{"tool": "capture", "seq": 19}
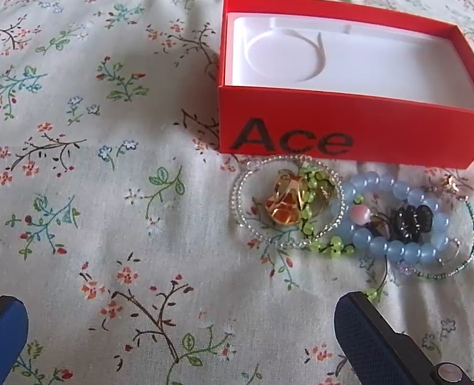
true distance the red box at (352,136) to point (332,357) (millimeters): 121
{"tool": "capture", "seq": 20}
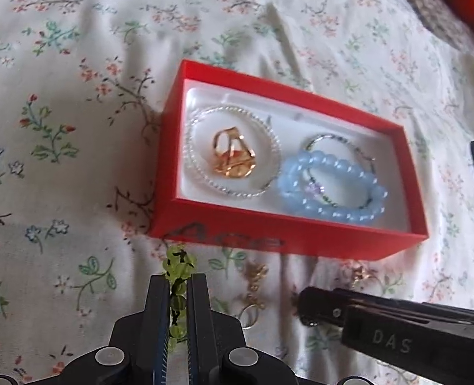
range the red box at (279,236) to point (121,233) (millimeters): 92
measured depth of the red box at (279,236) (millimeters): 208
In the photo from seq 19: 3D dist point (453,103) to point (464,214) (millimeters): 72
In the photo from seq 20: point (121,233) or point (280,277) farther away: point (280,277)
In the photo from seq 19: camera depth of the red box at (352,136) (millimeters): 200
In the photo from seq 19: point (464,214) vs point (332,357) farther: point (464,214)
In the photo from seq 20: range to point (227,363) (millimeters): 80
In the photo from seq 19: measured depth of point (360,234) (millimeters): 194
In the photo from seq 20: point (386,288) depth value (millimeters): 256
